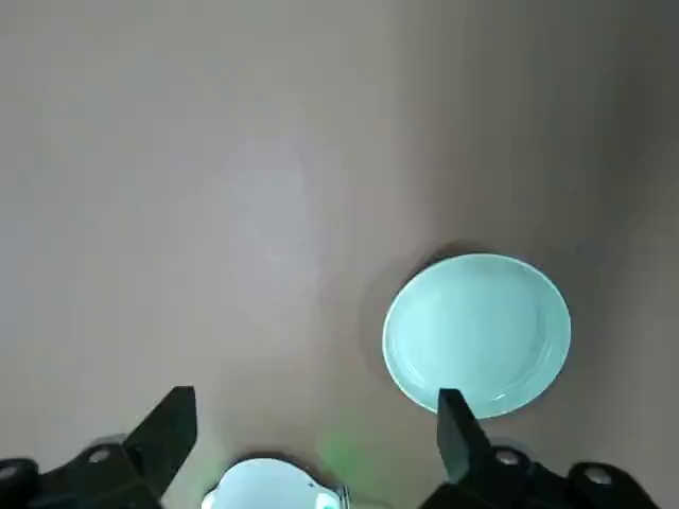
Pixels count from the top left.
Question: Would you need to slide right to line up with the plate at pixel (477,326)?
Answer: Yes

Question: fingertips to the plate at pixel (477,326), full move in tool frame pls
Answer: 15.2 cm to the right; 5.8 cm down; 29.0 cm forward

